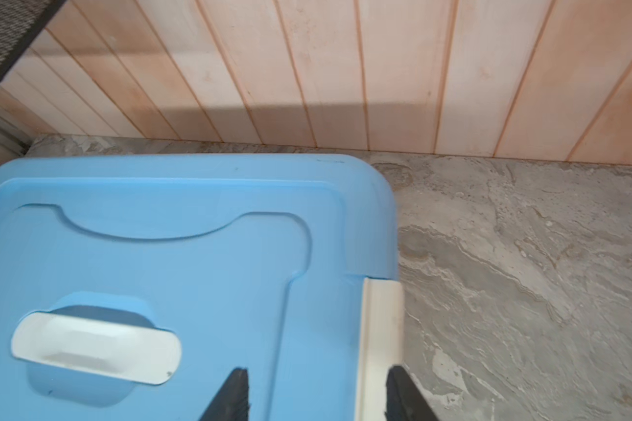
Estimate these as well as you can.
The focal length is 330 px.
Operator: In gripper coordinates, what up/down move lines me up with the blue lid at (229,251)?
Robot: 2.3 centimeters down
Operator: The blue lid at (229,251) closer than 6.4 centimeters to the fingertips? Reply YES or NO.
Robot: NO
